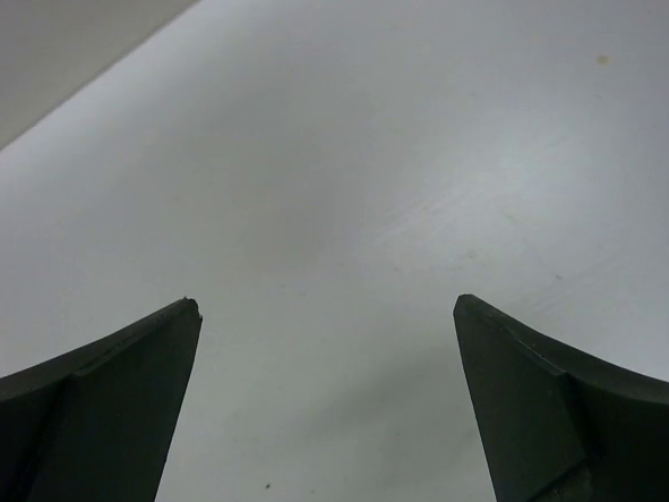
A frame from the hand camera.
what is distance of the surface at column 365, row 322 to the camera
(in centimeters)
The depth is 37.5 cm.
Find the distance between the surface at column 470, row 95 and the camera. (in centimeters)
It's 35.8 cm away.
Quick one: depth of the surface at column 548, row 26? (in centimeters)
34.4 cm, roughly.
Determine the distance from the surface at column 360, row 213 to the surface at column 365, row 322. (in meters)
Estimated: 0.091 m.
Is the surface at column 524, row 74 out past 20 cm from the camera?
Yes.
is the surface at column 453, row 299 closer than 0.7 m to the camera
Yes.
